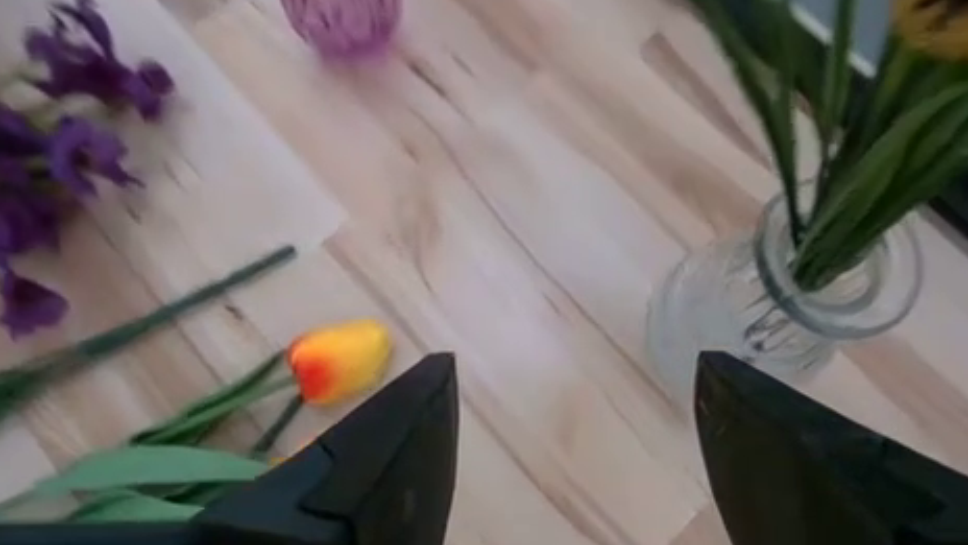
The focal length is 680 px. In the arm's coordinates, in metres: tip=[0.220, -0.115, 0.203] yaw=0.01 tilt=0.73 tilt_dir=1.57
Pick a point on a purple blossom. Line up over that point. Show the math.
Purple blossom: pixel (34, 310)
Going straight down, the gripper lands at: (534, 478)
Gap right in the image ≈ -0.239 m
Gap up in the image ≈ 0.075 m
Image right, in the arm's axes = (cos(yaw), sin(yaw)) = (cos(0.01), sin(0.01)) = (1.000, 0.010)
Image up, in the arm's axes = (-sin(yaw), cos(yaw)) = (-0.010, 1.000)
Move = gap right × image right + gap up × image up = -0.239 × (1.000, 0.010) + 0.075 × (-0.010, 1.000) = (-0.240, 0.073) m
New position = tip + move = (0.220, -0.115) + (-0.240, 0.073) = (-0.020, -0.042) m
Length of the move = √((-0.240)² + 0.073²) = 0.251 m
Already lined up (within 0.02 m)? 0.251 ≥ 0.02, so no
